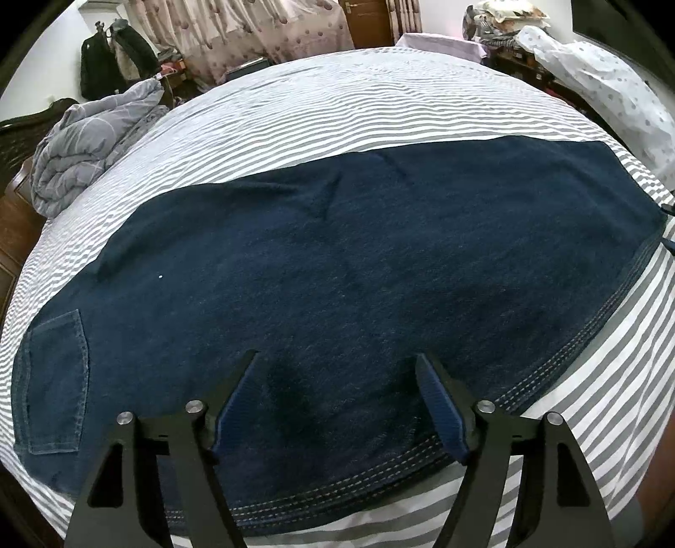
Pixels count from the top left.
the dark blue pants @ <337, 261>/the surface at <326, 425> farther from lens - The dark blue pants @ <337, 261>.
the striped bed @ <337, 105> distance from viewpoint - 32.6 cm.
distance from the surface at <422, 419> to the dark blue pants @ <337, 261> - 9.8 cm.
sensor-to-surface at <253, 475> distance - 9.5 cm.
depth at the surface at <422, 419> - 10.0 cm.
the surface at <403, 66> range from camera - 50.0 cm.
